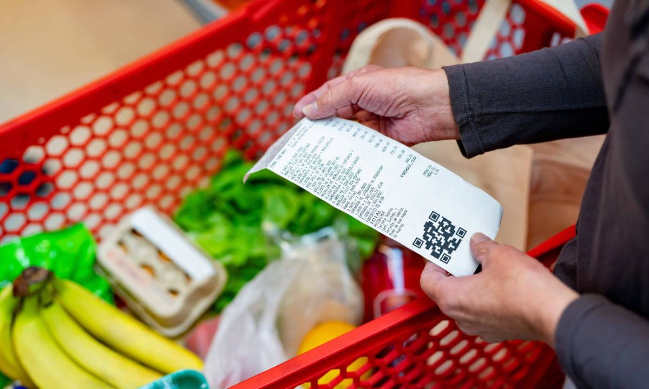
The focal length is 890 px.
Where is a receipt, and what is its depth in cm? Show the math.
Location: (386, 187)
Edge pixels: (279, 139), (493, 236)
Apparent size = √((493 - 279)² + (236 - 139)²) = 235 px
Physical size ≈ 20.4 cm
Distance from the camera = focal length × physical size / apparent size = 890 × 20.4 / 235 = 77.3 cm
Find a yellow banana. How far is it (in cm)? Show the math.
Location: (124, 330)
Edge pixels: (54, 284), (199, 369)
Apparent size = √((199 - 54)² + (369 - 284)²) = 168 px
Physical size ≈ 16.9 cm
Distance from the camera = focal length × physical size / apparent size = 890 × 16.9 / 168 = 89.5 cm
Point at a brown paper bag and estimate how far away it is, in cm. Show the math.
Location: (497, 171)
Edge pixels: (369, 28), (573, 222)
Apparent size = √((573 - 369)² + (222 - 28)²) = 282 px
Physical size ≈ 31.3 cm
Distance from the camera = focal length × physical size / apparent size = 890 × 31.3 / 282 = 98.8 cm
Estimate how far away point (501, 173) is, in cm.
96.1
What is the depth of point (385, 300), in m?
1.014
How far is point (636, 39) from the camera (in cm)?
57.9
